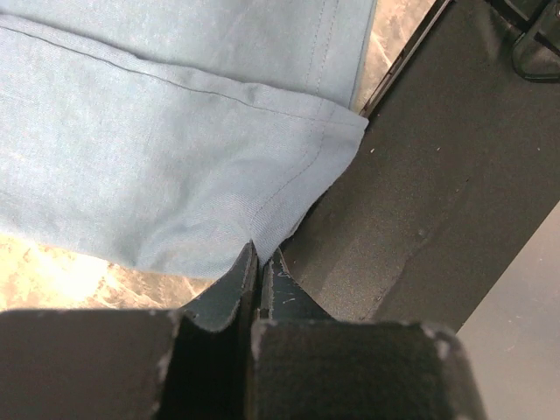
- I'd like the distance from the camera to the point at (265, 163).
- It's roughly 172 mm from the lens.
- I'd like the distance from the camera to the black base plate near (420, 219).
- It's roughly 189 mm from the lens.
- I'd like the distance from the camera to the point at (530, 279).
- It's roughly 201 mm from the lens.
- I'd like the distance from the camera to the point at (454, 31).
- It's roughly 172 mm from the lens.
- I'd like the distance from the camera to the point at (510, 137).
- It's roughly 183 mm from the lens.
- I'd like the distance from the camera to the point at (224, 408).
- It's roughly 62 mm from the lens.
